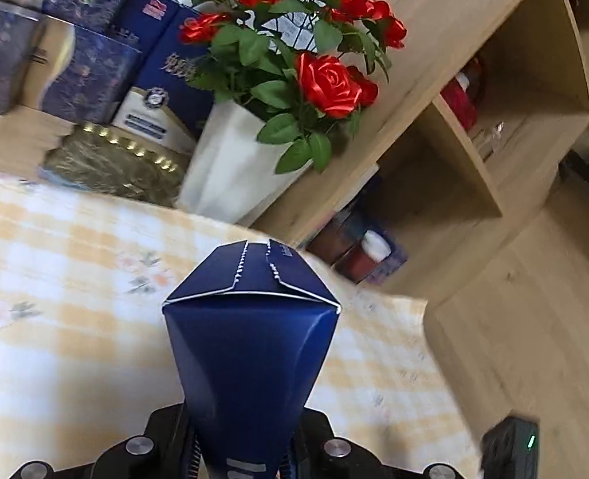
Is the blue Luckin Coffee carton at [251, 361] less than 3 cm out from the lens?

Nope.

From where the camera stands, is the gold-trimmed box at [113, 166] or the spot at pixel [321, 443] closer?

The spot at pixel [321, 443].

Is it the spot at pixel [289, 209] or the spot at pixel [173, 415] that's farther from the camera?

The spot at pixel [289, 209].

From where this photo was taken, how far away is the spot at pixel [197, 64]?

Approx. 45.8 cm.

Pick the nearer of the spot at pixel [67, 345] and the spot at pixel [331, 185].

The spot at pixel [67, 345].

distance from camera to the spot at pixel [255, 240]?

Approx. 51.4 cm.

